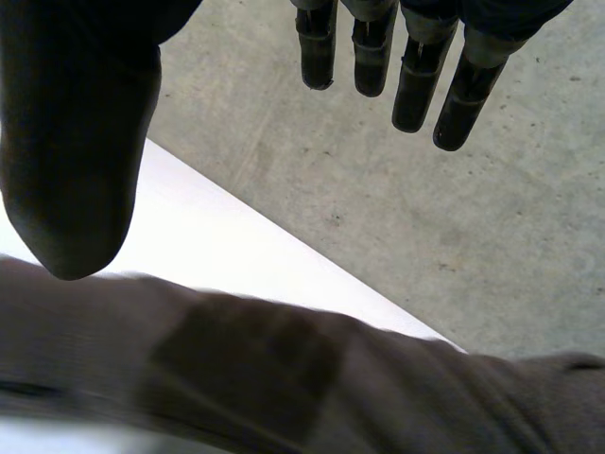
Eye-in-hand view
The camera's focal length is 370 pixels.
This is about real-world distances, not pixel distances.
how far away is pixel (437, 226) from pixel (248, 235) roughly 12.5 inches
Please give distance of pixel (250, 194) from pixel (248, 248). roughly 7.1 inches
Between pixel (331, 111) and pixel (577, 218), what's the distance? roughly 16.6 inches
Tell me how far into the scene pixel (586, 191) sits, measured from the camera. roughly 21.7 inches
